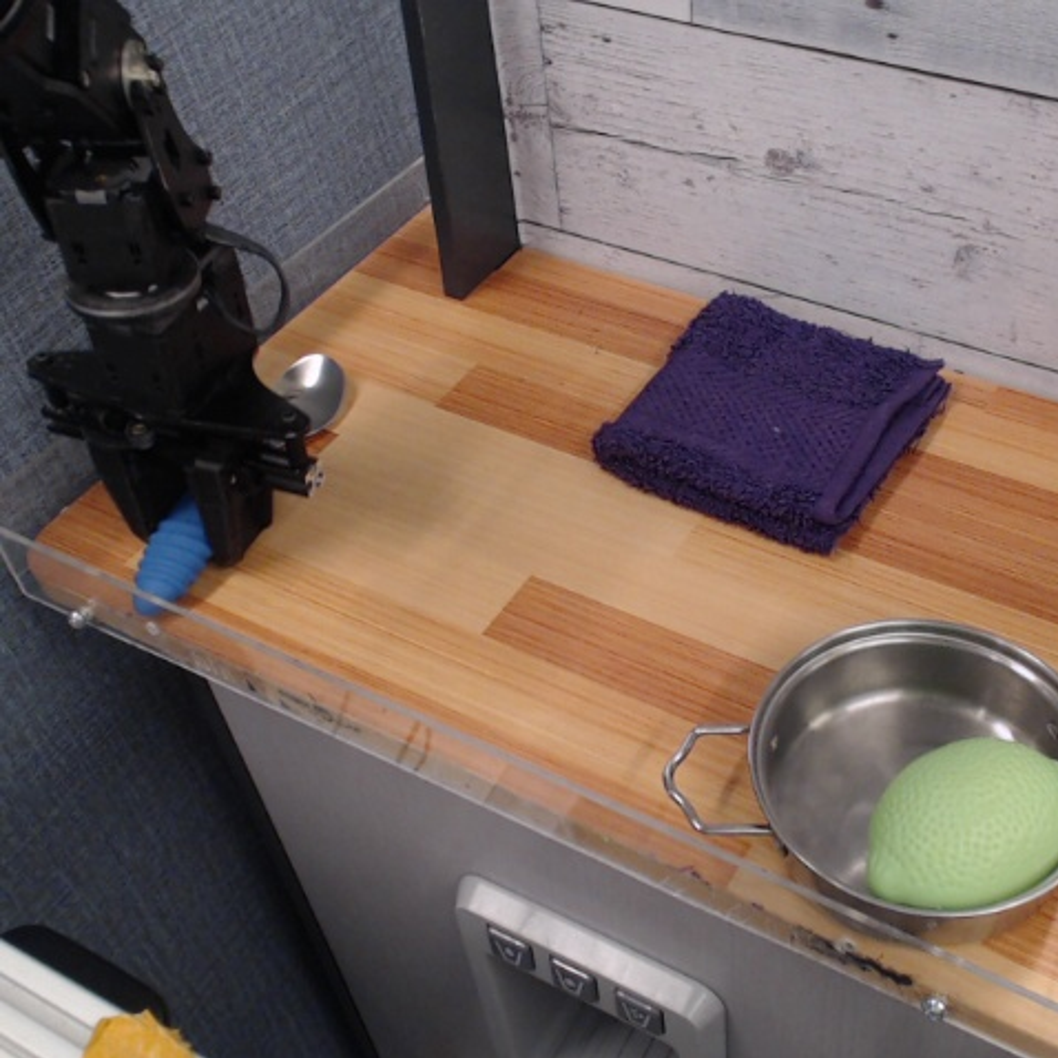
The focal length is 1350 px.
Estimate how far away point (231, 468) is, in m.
0.45
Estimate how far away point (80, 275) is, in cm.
40.4
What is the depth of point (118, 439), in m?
0.46
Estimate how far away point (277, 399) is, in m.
0.45
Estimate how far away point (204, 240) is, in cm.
43.6
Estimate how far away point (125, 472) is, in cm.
46.2
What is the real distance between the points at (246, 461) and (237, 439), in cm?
0.8
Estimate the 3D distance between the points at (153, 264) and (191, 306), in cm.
2.6
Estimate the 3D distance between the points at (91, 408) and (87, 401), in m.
0.02
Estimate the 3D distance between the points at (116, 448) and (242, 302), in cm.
6.5
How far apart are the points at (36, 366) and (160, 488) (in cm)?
5.8
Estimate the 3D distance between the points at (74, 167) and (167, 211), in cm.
2.8
